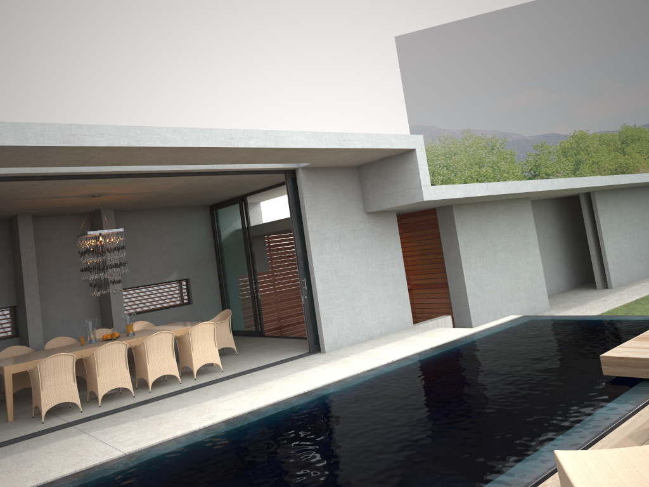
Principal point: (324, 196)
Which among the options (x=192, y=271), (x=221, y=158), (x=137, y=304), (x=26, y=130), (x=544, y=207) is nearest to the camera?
(x=26, y=130)

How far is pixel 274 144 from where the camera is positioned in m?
7.82

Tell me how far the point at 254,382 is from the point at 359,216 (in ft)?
12.6

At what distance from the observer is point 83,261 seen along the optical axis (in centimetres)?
954

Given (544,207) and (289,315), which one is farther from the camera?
(544,207)

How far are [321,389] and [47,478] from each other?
3244 millimetres

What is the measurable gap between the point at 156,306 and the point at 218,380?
5.01 meters

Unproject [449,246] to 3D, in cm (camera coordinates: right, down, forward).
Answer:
(282, 114, 1269)

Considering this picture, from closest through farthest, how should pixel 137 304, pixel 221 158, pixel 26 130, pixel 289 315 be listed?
pixel 26 130 → pixel 221 158 → pixel 137 304 → pixel 289 315

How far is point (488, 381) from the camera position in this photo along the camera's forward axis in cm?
649

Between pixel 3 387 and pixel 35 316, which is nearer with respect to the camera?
pixel 3 387

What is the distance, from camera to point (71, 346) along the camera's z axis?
9.27 metres

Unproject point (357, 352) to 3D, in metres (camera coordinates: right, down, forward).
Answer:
(0.56, 2.60, 9.35)

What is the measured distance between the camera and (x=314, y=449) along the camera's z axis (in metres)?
5.09

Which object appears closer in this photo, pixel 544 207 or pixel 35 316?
pixel 35 316

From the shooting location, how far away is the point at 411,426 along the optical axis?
5330mm

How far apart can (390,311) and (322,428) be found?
17.5 ft

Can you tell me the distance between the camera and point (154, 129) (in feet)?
22.1

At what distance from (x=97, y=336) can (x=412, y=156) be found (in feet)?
22.2

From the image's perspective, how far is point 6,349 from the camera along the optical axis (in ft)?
31.6

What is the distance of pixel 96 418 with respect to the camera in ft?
24.1

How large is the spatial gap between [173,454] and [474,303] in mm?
8483

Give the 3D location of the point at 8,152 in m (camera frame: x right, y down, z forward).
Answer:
(-3.37, -0.47, 5.97)
